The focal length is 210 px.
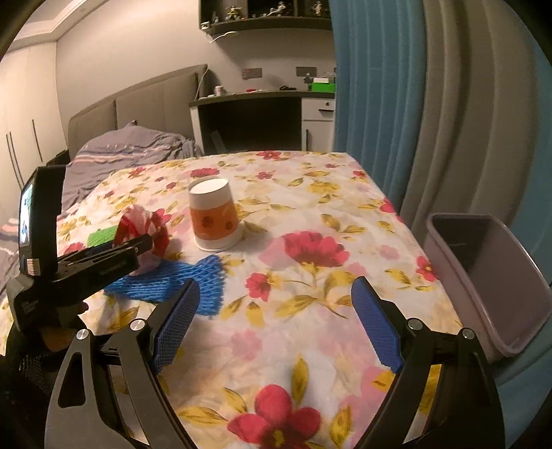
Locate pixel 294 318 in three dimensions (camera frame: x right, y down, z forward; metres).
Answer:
(0.019, 0.089, 0.192)

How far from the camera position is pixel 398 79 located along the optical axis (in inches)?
17.20

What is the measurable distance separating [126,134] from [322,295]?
5.922 feet

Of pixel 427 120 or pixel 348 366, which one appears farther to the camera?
pixel 427 120

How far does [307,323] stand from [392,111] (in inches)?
25.95

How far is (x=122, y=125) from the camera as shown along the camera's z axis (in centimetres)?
140.9

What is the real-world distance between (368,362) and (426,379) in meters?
0.134

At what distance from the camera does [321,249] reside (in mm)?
267

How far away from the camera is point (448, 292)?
7.36 inches

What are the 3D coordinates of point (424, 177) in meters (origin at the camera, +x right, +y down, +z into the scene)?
(0.361, -0.119, 0.412)

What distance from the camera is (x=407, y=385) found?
0.041m

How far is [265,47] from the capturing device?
1.316 metres

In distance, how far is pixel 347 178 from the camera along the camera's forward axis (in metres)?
0.431

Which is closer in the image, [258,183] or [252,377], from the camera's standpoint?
[252,377]

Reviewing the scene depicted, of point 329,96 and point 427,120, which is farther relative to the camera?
point 329,96

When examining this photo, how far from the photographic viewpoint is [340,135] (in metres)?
1.105

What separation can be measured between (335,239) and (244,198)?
0.179 m

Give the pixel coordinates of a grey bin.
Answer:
[483, 276]
